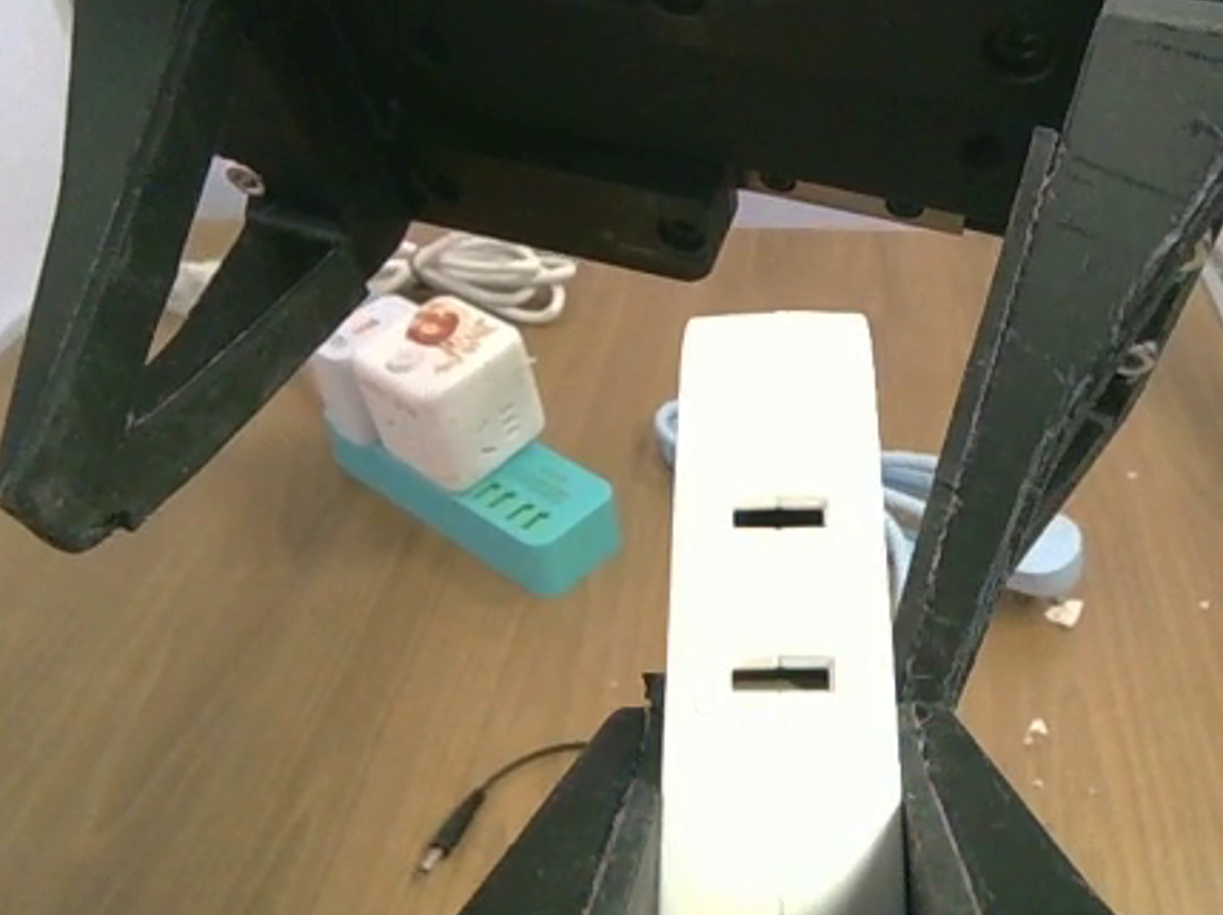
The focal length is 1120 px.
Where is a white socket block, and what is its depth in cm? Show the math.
Location: (449, 380)
Opposite edges: (380, 435), (527, 347)
Apparent span = sqrt((527 - 380)^2 + (435 - 347)^2) = 171 px
Physical span ≈ 7.6 cm
Distance = focal length * physical span / apparent span = 1120 * 7.6 / 171 = 49.8 cm
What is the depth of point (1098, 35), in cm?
10.7
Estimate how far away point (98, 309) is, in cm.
11.6
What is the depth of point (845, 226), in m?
0.742
